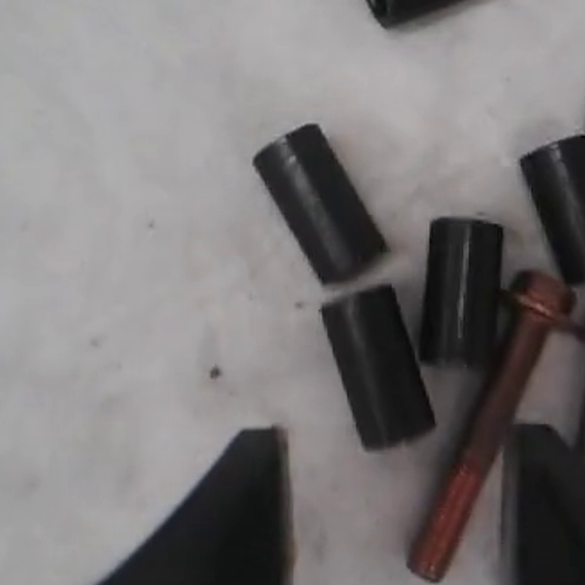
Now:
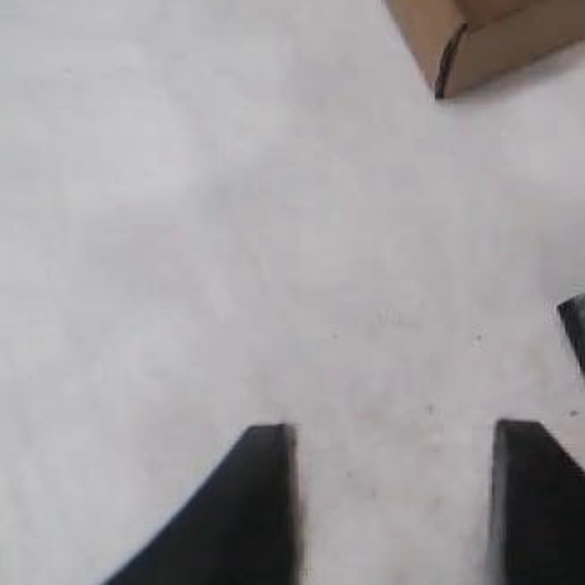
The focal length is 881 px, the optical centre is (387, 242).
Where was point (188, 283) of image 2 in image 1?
out of view
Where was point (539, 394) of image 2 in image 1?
[251, 289]
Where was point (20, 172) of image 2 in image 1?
out of view
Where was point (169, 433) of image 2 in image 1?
out of view
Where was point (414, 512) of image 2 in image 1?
[97, 490]
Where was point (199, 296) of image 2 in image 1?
out of view
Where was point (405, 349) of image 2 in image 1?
[41, 266]
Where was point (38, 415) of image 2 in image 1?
out of view
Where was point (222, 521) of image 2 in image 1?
on the gripper
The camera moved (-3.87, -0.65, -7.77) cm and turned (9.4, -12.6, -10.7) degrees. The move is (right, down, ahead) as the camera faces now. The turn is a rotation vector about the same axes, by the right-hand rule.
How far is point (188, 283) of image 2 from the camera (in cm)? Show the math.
Match in image 1: out of view, so can't triangulate
Depth by eye ≈ 27.5 cm
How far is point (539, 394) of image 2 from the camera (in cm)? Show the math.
Match in image 1: (251, 289)
Lens distortion: small
Corrected for the turn = (251, 289) rotated by (-9.4, 12.6, 10.7) degrees = (424, 427)
Parallax in x = 424 − 539 = -115 px
Pixels from centre = 424 − 387 = 37 px
Depth = (focal length × move right − pixels from centre × move ahead) / parallax = (881 × (-3.87) − 37 × (-7.77)) / (-115) = (-3409.47 − (-287.49)) / (-115) = -3121.98 / (-115) = 27.1 cm
